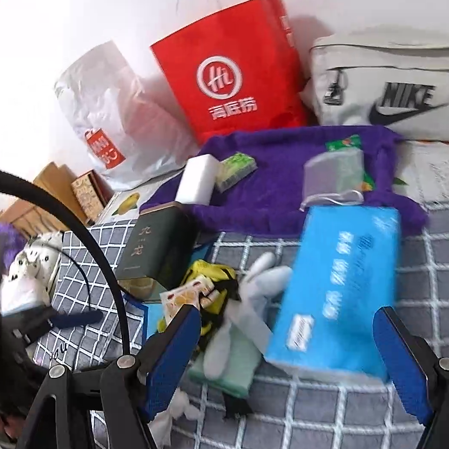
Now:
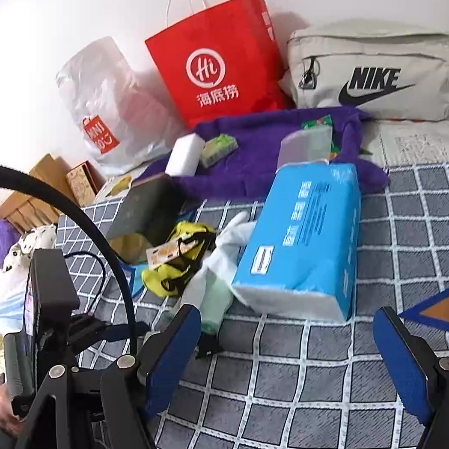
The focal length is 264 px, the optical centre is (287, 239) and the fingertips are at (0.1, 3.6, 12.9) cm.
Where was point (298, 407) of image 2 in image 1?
out of view
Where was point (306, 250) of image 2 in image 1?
[350, 324]
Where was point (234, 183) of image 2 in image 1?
[257, 219]
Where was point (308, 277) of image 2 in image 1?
[351, 356]
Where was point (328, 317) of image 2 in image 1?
[365, 383]
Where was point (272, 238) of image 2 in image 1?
[310, 305]
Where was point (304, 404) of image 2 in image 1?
out of view
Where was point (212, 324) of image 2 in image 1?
[241, 388]
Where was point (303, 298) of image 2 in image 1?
[344, 376]
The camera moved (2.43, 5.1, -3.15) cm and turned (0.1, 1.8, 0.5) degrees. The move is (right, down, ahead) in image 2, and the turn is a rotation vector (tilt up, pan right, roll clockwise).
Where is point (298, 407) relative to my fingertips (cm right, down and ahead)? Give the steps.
Match in image 1: out of view, so can't triangulate
Depth by eye ≈ 17.6 cm
Right of the camera ≈ 0.8 cm
Down from the camera ≈ 13.1 cm
Offset = (right, down, depth) − fingertips = (0.8, 13.1, 17.6) − (0.1, 3.6, 12.9) = (0.7, 9.5, 4.7) cm
Would closing now pinch that exact spot? no
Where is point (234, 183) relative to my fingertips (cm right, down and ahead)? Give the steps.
Match in image 1: (257, 219)
Lens distortion: small
Corrected for the turn = (257, 219) rotated by (-0.1, -1.8, -0.5) degrees = (248, 220)
Disparity in y = 220 − 183 = 37 px
Pixels from centre = 220 − 239 = -19 px
Depth = (focal length × move down − pixels from centre × move ahead) / disparity = (264 × 5.1 − (-19) × (-3.15)) / 37 = (1346.4 − 59.85) / 37 = 1286.55 / 37 = 34.8 cm
Right of the camera ≈ -7.1 cm
Down from the camera ≈ -7.6 cm
Offset = (right, down, depth) − fingertips = (-7.1, -7.6, 34.8) − (0.1, 3.6, 12.9) = (-7.2, -11.2, 21.9) cm
Would closing now pinch that exact spot? no
